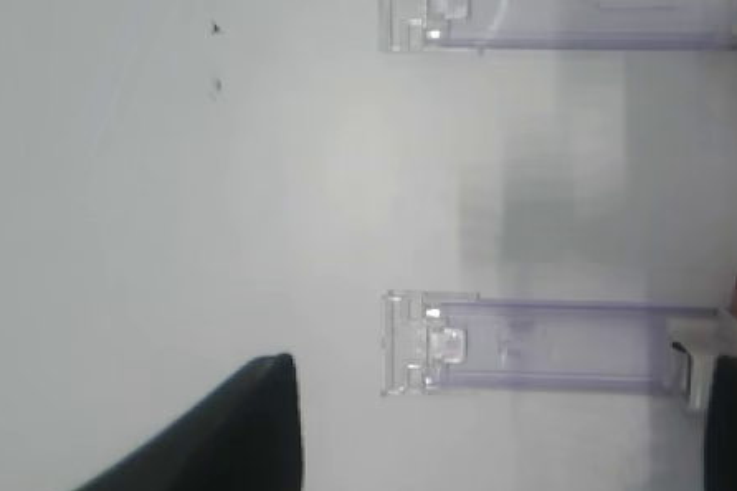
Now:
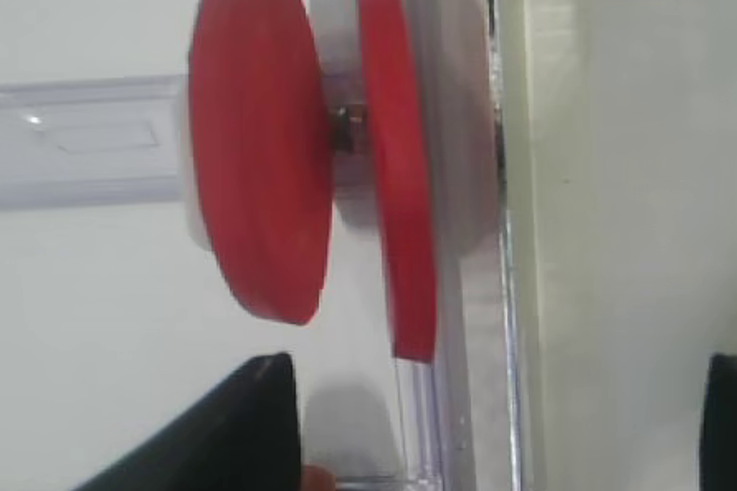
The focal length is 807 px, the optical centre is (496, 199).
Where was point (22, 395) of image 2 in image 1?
[521, 206]
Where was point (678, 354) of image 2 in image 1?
out of view
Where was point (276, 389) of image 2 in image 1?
on the gripper
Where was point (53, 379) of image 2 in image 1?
[549, 193]
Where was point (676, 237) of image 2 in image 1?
out of view
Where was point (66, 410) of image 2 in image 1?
[554, 221]
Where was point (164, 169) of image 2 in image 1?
[670, 27]
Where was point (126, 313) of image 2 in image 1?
[617, 142]
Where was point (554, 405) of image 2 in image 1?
out of view
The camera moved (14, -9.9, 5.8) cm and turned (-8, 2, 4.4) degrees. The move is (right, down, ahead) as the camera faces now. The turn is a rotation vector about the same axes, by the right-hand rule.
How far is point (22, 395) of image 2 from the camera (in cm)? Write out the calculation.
Same point in image 1: (521, 206)
Lens distortion: small
With the camera's turn undone = (521, 206) rotated by (8, -2, -4.4) degrees = (489, 92)
Parallax in x = 489 - 22 = 467 px
Pixels from centre = 489 - 496 = -7 px
Depth = (focal length * move right - pixels from centre * move ahead) / parallax = (807 * 14 - (-7) * 5.8) / 467 = (11298 - (-40.6)) / 467 = 11338.6 / 467 = 24.3 cm
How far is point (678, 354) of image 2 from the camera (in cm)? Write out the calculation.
Same point in image 1: out of view, so can't triangulate
Estimated depth ≈ 24.4 cm
